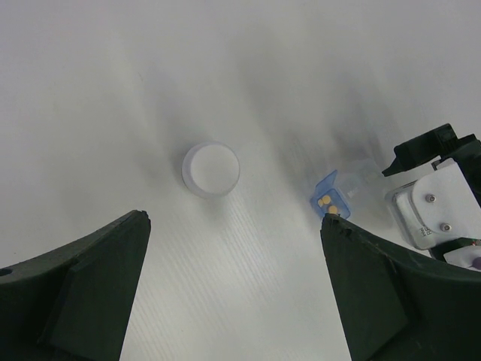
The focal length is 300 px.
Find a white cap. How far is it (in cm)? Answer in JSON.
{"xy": [211, 169], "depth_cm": 22.9}
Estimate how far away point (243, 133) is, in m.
0.322
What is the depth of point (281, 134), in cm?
33.2
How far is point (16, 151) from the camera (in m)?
0.276
